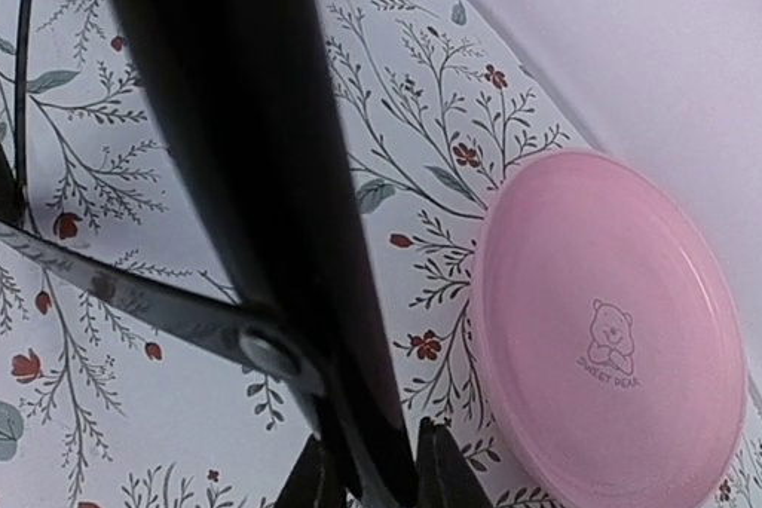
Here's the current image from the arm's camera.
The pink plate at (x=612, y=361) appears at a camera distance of 22.5 centimetres.
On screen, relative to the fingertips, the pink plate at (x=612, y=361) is higher.
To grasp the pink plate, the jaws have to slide right.
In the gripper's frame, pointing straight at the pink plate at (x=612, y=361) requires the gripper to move down.
